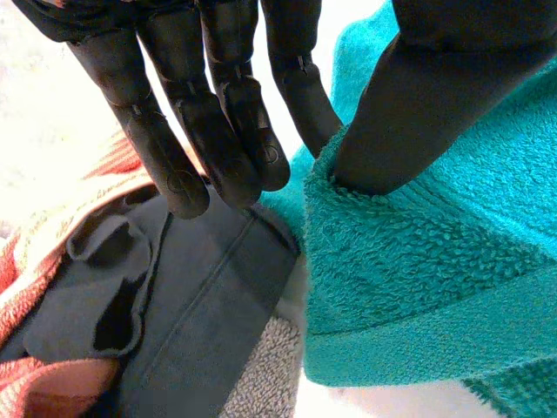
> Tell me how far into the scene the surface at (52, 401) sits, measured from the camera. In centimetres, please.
The depth is 13.5 centimetres.
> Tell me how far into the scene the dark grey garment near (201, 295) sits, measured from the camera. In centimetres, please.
The depth is 17.1 centimetres.
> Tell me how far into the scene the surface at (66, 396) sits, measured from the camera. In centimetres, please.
The depth is 13.9 centimetres.
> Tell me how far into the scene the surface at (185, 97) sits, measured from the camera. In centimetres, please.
The depth is 11.8 centimetres.
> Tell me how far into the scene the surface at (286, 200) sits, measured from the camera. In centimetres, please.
The depth is 20.8 centimetres.
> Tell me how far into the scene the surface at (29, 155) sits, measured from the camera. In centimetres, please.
The depth is 55.2 centimetres.
